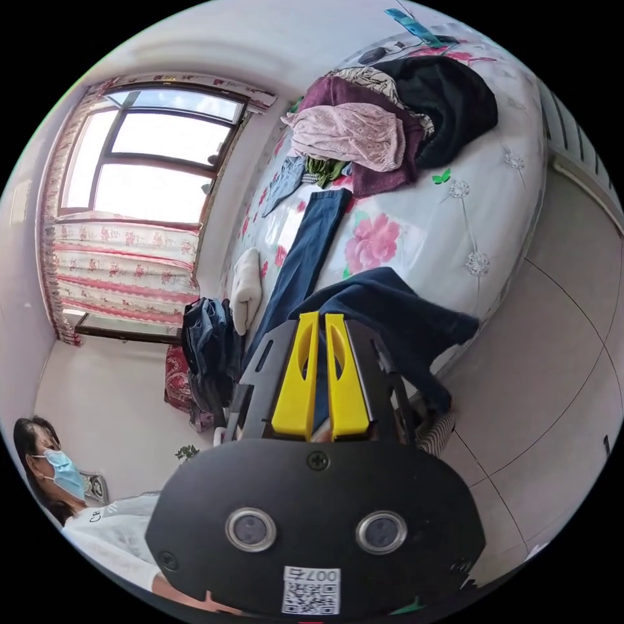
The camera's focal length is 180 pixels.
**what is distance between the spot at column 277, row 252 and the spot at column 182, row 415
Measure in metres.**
2.302 metres

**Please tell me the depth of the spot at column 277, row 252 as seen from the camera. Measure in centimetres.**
76.9 centimetres

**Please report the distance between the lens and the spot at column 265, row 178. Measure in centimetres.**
128.0 centimetres

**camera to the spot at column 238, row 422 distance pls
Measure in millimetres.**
61 millimetres

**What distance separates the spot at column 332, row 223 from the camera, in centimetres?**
43.8 centimetres

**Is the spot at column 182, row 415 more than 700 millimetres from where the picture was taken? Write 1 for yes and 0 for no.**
1

